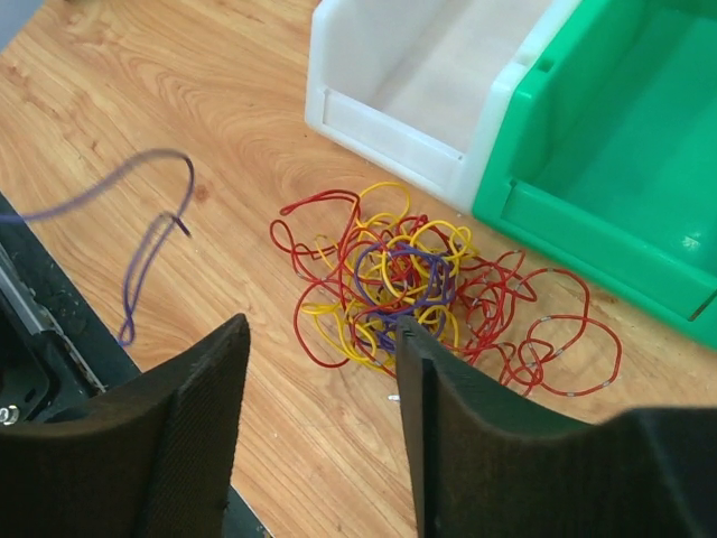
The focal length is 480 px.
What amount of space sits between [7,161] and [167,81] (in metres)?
0.178

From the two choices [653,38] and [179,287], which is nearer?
[653,38]

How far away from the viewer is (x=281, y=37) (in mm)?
368

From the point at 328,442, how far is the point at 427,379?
18.2 centimetres

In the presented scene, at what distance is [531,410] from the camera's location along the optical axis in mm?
78

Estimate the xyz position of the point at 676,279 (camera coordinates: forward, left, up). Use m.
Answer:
(0.198, -0.129, -0.004)

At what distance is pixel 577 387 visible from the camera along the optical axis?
23.5 centimetres

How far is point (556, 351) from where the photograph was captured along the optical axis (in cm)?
24.2

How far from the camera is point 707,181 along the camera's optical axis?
24.3 cm

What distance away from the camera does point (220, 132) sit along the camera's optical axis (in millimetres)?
357

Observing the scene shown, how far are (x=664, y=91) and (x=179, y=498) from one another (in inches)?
11.80

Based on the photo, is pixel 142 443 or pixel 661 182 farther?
pixel 661 182

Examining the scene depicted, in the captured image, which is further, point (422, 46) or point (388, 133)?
point (422, 46)

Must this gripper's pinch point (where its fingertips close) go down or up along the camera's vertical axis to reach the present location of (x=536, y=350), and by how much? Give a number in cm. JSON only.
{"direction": "down", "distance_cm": 2.2}

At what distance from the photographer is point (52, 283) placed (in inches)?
14.59

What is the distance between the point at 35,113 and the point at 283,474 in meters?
0.408

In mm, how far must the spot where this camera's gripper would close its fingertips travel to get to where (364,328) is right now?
92

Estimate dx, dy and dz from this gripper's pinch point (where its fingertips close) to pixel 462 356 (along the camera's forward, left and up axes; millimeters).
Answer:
(102, -64, -27)

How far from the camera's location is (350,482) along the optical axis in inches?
9.94

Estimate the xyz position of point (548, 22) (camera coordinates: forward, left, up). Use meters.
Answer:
(0.210, -0.082, 0.107)

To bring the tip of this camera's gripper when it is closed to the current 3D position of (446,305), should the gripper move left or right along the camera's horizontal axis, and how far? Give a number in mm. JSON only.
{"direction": "right", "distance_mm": 51}

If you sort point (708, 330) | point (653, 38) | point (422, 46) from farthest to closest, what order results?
point (422, 46)
point (653, 38)
point (708, 330)

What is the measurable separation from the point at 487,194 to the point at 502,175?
1.2 centimetres

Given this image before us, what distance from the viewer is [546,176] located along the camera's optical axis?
268mm

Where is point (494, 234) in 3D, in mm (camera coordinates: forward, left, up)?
(270, -75, 19)

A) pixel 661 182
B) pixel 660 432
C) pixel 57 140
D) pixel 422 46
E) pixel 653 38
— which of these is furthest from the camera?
pixel 57 140

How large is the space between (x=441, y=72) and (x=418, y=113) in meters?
0.033
